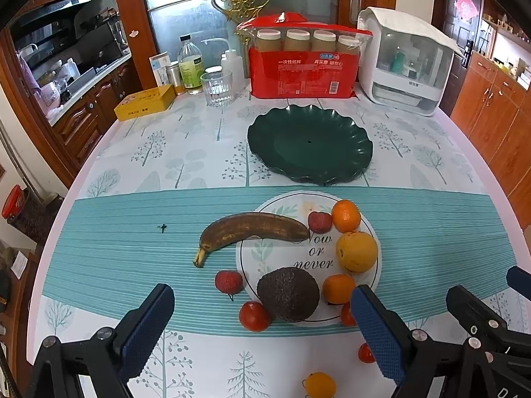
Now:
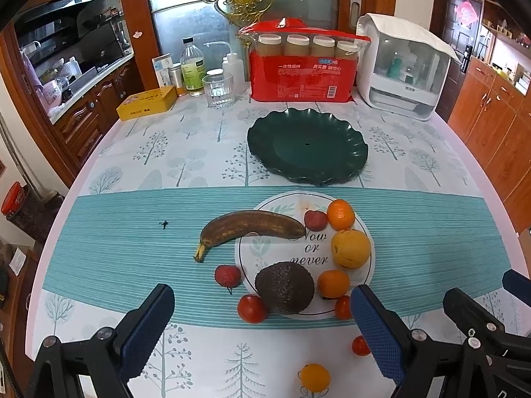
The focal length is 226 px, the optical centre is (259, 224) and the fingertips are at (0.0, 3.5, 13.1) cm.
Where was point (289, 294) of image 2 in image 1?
[293, 302]
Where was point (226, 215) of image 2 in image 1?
[227, 218]
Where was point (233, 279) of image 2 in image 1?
[235, 286]
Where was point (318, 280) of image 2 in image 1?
[323, 285]
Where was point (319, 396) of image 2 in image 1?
out of view
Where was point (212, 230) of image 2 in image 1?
[212, 233]
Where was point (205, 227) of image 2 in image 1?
[205, 231]
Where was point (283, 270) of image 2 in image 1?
[287, 277]
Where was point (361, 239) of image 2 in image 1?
[367, 241]
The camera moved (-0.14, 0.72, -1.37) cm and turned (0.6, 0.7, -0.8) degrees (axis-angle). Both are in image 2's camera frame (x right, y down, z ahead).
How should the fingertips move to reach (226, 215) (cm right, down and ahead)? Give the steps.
Same point in image 1: (227, 218)
Lens distortion: small
With the camera's turn undone = (227, 218) rotated by (-0.6, -0.7, 0.8) degrees = (224, 220)
Shift in y = 220 − 215 = 5 px, too small to triangulate
Estimated depth ≈ 30.8 cm
Right of the camera = (x − centre x) × depth ÷ focal length = (226 − 259) × 30.8 ÷ 226 = -4.5 cm
Down from the camera = (y − centre y) × depth ÷ focal length = (215 − 224) × 30.8 ÷ 226 = -1.2 cm
From the fingertips = (right, down, depth) − fingertips = (-4.5, -1.2, 30.8) − (0.0, 3.5, 13.1) = (-4.5, -4.7, 17.7) cm
Would closing now pinch that exact spot? no
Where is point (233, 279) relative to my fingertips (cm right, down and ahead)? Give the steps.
Same point in image 1: (235, 286)
Lens distortion: small
With the camera's turn undone = (235, 286) rotated by (-0.6, -0.7, 0.8) degrees = (231, 288)
Shift in y = 288 − 279 = 9 px, too small to triangulate
Estimated depth ≈ 26.9 cm
Right of the camera ≈ -3.2 cm
Down from the camera ≈ 6.7 cm
From the fingertips = (right, down, depth) − fingertips = (-3.2, 6.7, 26.9) − (0.0, 3.5, 13.1) = (-3.2, 3.2, 13.8) cm
Would closing now pinch that exact spot? no
